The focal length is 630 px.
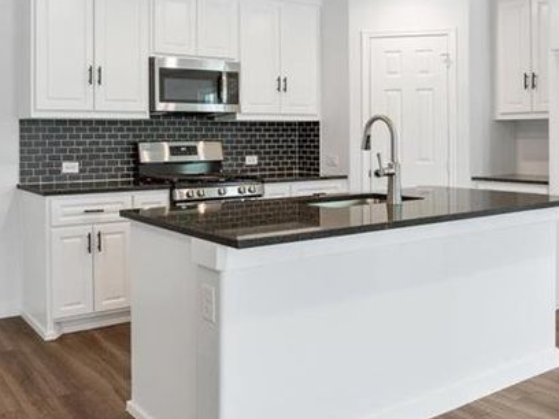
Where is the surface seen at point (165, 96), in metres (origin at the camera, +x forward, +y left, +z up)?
(4.53, 0.85, 0.83)

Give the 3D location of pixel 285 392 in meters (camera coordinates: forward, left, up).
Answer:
(2.46, -0.01, -0.67)

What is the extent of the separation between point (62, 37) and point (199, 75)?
1117mm

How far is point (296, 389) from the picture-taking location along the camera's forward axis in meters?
2.50

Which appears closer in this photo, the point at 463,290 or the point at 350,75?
the point at 463,290

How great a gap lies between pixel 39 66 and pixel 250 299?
8.23 feet

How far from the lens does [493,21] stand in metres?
5.19

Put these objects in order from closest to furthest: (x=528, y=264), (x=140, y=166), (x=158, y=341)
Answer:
1. (x=158, y=341)
2. (x=528, y=264)
3. (x=140, y=166)

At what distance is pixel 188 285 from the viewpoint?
243 centimetres

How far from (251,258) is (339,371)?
0.68 m

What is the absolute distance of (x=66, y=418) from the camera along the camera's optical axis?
111 inches

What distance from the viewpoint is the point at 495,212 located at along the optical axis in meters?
2.95

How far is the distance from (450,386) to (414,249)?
2.29ft

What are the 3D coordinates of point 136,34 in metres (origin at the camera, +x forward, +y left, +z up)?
(4.34, 1.03, 1.25)

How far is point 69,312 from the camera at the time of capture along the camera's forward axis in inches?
154

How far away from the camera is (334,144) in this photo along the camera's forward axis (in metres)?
5.40

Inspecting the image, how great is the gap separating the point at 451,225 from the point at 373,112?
237 cm

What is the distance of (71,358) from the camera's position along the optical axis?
3.56 meters

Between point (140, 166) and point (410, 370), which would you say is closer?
point (410, 370)

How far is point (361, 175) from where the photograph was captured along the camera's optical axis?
5223 millimetres

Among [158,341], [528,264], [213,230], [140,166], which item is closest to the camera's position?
[213,230]

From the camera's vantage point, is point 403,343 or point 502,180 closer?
point 403,343

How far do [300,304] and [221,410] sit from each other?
1.59 ft
